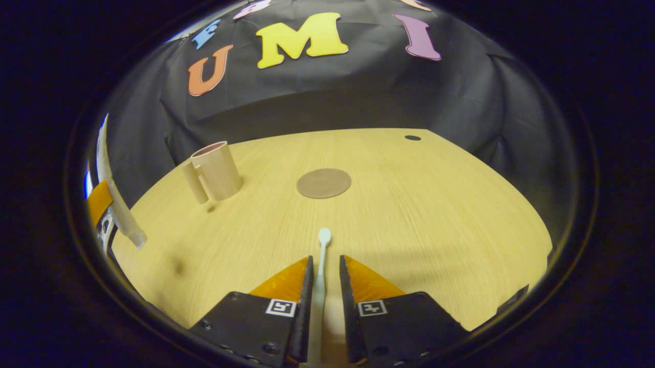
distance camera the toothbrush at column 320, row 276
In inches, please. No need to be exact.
5 in or so.
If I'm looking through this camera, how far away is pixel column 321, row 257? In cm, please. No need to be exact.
Pixel column 321, row 257 sits about 14 cm away.
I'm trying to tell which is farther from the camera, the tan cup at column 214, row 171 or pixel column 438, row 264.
It's the tan cup at column 214, row 171.
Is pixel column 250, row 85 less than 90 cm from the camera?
yes
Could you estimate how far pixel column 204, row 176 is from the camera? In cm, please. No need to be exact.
20 cm, roughly.
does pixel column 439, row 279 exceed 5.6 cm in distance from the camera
yes
